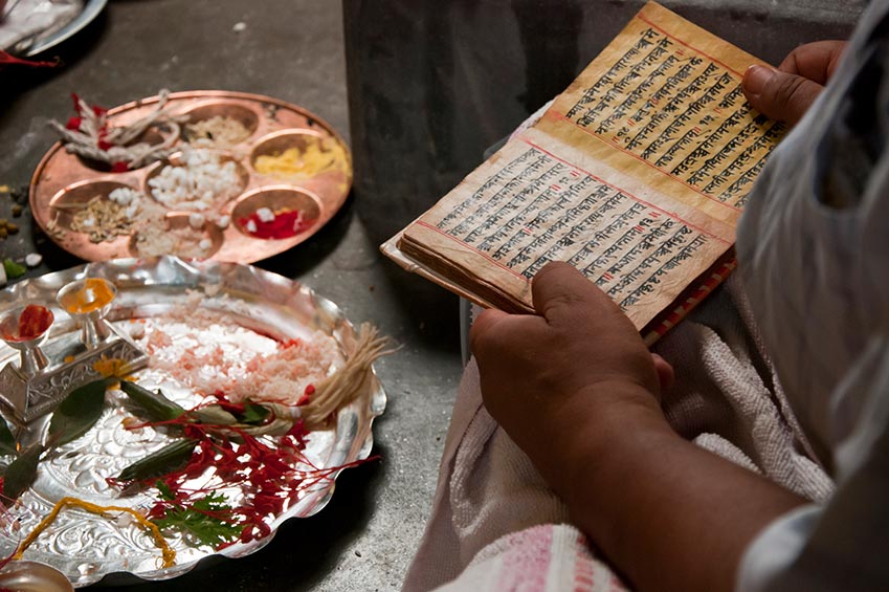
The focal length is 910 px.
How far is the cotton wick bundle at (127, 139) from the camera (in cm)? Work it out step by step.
Edges: (51, 125), (187, 118)
Physical size ≈ 20.6 cm
Size in pixels = √((187 - 51)² + (125 - 118)²) = 136 px
Depth = focal length × physical size / size in pixels = 910 × 20.6 / 136 = 137.8 cm
